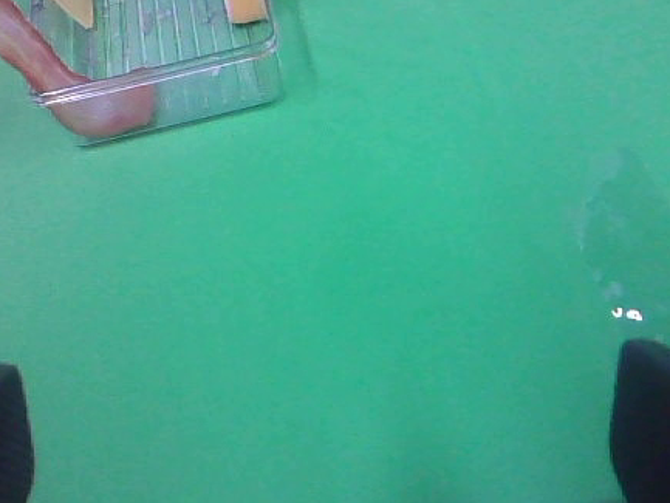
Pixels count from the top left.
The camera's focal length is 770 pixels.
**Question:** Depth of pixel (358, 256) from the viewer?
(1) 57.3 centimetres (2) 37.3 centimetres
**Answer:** 2

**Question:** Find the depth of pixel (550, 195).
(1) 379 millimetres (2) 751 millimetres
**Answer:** 1

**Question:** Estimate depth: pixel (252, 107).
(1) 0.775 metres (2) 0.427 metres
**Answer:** 2

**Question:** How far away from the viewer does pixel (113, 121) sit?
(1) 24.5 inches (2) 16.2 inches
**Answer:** 2

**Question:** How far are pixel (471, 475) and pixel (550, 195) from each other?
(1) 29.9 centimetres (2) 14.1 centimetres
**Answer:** 2

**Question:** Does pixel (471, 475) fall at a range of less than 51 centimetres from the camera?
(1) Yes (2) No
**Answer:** 1

